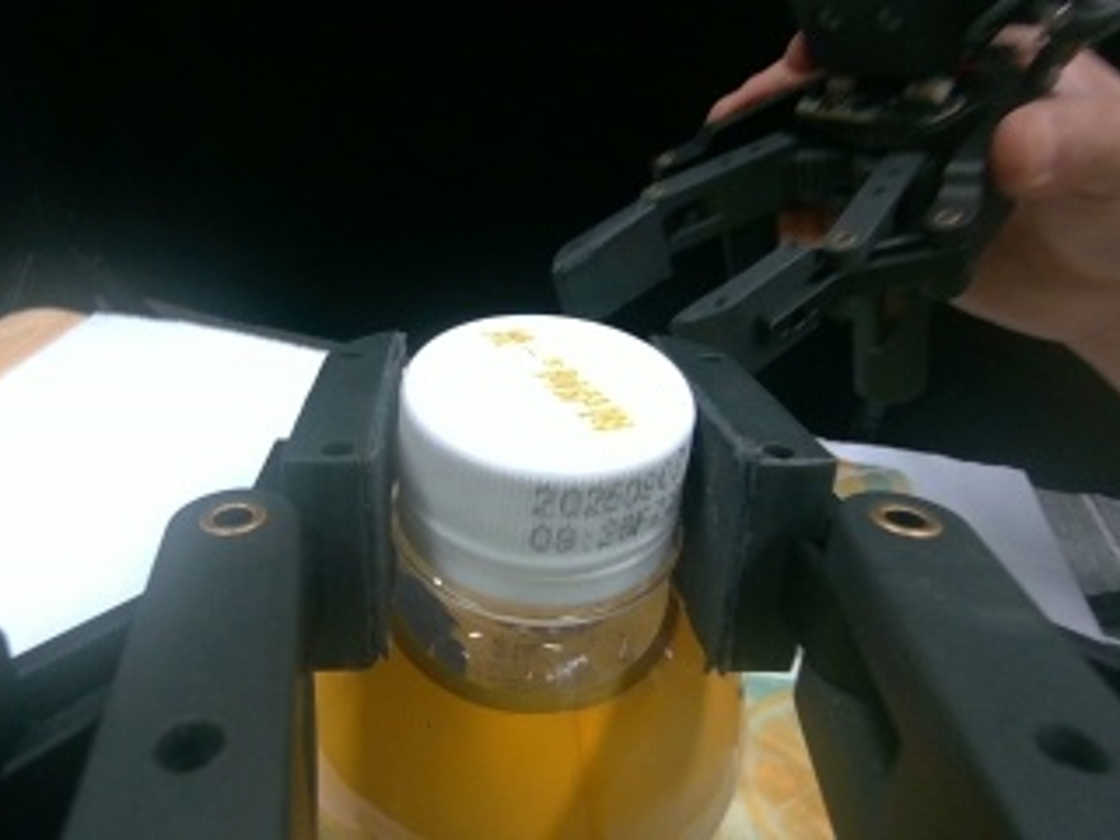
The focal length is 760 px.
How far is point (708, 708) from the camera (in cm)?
9.5
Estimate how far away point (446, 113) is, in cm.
112.1
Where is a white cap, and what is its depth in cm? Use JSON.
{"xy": [547, 407], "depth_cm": 8.6}
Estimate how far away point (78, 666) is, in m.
0.068
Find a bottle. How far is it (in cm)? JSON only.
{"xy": [540, 719], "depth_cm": 8.7}
